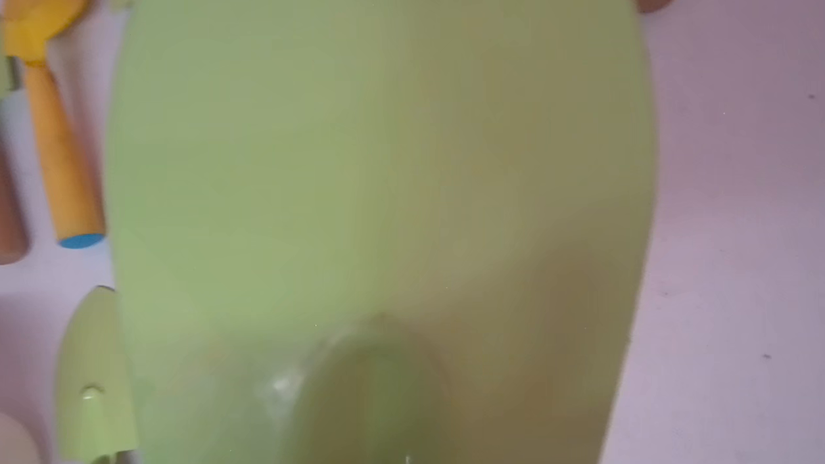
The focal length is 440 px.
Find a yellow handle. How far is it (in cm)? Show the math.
Location: (64, 169)
Edges: (38, 63), (84, 246)
Apparent size = √((84 - 38)² + (246 - 63)²) = 189 px
Real size ≈ 10.7 cm
Distance from the camera = focal length × real size / apparent size = 440 × 10.7 / 189 = 24.9 cm
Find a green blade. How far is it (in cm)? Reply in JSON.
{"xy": [90, 380], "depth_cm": 26.2}
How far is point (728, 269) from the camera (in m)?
0.203
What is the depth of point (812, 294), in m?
0.196
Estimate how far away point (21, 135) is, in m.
0.302
